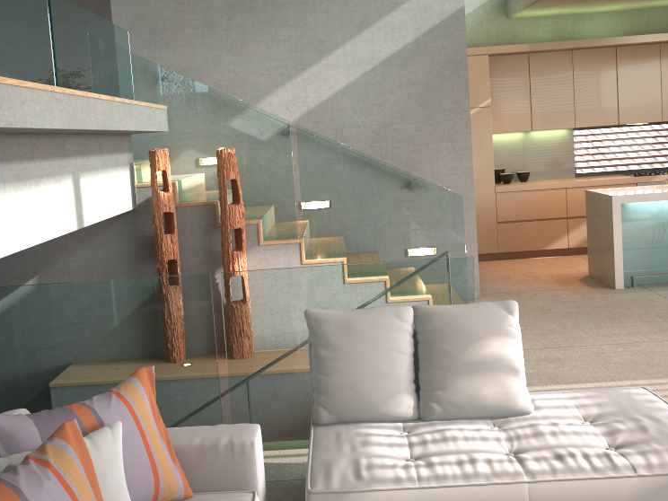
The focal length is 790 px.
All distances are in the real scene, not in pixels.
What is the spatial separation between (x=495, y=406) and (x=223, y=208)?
310 cm

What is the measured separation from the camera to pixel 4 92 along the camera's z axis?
3030 millimetres

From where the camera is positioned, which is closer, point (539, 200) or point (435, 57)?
point (435, 57)

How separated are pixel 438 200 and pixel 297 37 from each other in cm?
227

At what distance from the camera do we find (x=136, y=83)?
20.0ft

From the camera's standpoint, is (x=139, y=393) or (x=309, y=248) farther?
(x=309, y=248)

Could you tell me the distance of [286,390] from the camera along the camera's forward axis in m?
4.26

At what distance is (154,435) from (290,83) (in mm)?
5120

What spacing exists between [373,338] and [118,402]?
119 cm

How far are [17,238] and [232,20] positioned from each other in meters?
4.14

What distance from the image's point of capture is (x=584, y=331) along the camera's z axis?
6270mm

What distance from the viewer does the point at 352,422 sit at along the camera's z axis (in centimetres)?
353

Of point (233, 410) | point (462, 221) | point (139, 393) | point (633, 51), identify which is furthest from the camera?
point (633, 51)

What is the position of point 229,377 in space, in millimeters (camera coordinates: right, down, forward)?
(-557, 674, 4247)

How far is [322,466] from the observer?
3.07 metres

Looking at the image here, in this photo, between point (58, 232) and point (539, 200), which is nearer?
point (58, 232)

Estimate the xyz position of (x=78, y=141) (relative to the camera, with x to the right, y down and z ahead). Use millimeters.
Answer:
(-1568, -669, 4792)

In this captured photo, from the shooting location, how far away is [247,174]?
6.21 m

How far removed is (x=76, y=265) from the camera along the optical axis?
20.4 feet

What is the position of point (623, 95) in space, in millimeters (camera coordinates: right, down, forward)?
(3512, -1883, 9664)

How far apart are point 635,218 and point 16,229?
5963mm

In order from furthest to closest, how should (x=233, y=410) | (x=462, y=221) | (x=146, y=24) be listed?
(x=146, y=24), (x=462, y=221), (x=233, y=410)

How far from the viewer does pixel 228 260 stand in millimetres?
6012
